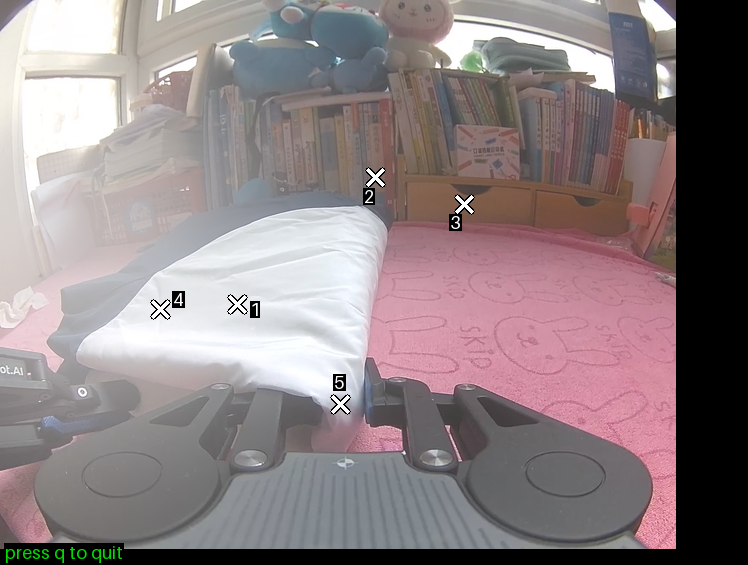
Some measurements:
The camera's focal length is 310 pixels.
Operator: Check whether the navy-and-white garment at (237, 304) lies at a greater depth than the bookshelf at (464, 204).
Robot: no
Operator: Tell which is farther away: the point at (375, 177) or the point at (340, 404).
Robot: point at (375, 177)
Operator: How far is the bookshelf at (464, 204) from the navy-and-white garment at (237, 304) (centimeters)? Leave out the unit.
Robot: 46.4
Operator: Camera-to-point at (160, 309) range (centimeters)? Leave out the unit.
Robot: 16.1
